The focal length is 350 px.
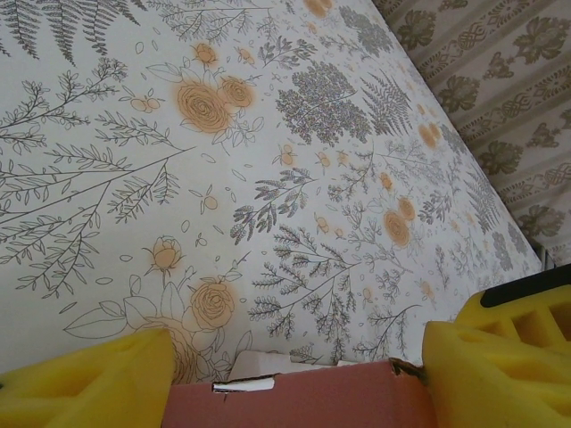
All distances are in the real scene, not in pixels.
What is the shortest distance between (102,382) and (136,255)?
128 mm

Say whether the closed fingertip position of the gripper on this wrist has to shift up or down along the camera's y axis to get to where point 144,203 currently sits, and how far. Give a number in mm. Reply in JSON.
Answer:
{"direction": "up", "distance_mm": 41}

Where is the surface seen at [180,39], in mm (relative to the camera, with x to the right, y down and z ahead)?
(-84, -136, 268)

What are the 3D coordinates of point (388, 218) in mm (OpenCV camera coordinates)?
(101, 4, 353)

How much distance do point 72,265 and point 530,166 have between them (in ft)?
2.309

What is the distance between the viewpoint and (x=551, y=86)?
548 mm

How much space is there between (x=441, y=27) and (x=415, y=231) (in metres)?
0.434

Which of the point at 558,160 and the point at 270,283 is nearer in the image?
the point at 270,283

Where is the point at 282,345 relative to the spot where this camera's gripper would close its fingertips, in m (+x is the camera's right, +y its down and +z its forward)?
(-0.006, 0.048, 0.124)

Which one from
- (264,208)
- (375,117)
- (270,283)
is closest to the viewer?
(270,283)

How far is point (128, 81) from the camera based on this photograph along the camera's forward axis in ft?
0.733

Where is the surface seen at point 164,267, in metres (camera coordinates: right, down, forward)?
(-0.068, 0.029, 0.191)

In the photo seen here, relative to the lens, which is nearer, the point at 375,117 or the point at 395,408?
the point at 395,408

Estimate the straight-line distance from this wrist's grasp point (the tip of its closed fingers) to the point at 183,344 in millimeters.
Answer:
109

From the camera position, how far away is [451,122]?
2.160ft

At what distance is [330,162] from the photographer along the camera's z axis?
0.328 m

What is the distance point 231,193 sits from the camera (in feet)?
0.788

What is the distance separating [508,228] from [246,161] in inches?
19.88

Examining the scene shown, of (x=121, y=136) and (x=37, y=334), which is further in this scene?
(x=121, y=136)

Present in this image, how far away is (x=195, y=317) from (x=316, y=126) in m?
0.219

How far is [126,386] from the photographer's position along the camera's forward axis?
0.071m

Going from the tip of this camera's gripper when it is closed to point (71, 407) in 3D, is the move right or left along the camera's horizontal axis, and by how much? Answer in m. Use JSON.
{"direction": "left", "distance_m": 0.038}

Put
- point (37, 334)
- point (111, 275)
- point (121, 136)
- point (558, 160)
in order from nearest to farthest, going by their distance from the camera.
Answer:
point (37, 334) → point (111, 275) → point (121, 136) → point (558, 160)

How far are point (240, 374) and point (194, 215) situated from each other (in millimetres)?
97

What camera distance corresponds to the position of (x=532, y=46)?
54.2 cm

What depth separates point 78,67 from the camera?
0.205 m

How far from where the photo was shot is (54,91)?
0.191 metres
